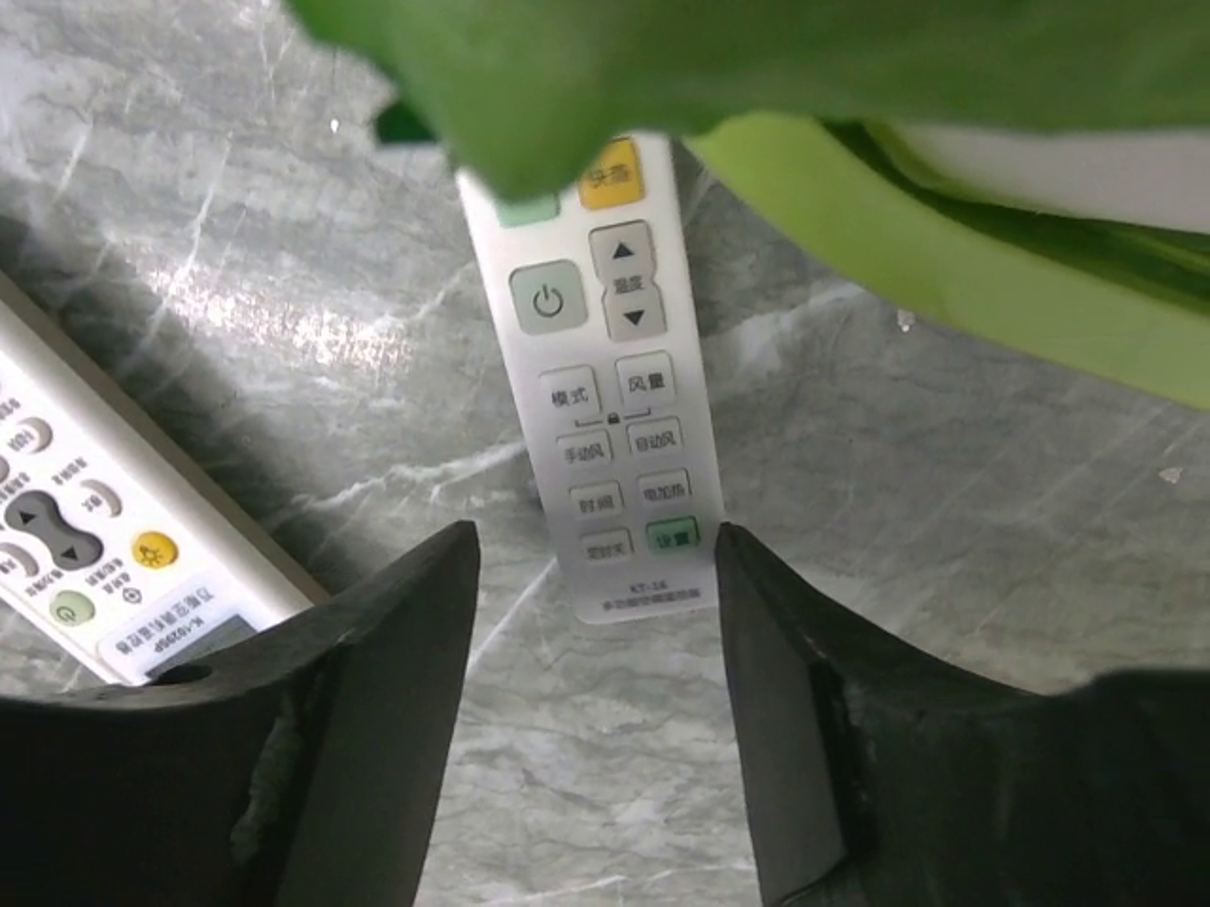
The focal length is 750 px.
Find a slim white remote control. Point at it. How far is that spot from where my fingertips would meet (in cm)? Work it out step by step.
Where the fingertips would meet: pixel (592, 541), depth ≈ 14.9 cm
Slim white remote control: pixel (602, 409), depth ≈ 13.2 cm
Forward = object depth − fingertip depth = 13.2 − 14.9 = -1.7 cm
Right of the fingertips ≈ 0.2 cm
Down from the fingertips ≈ -2.6 cm
Straight-line distance = √(forward² + right² + down²) = √((-1.7)² + 0.2² + (-2.6)²) = 3.1 cm
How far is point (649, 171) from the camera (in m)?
0.12
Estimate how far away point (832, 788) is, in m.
0.07
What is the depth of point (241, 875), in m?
0.06
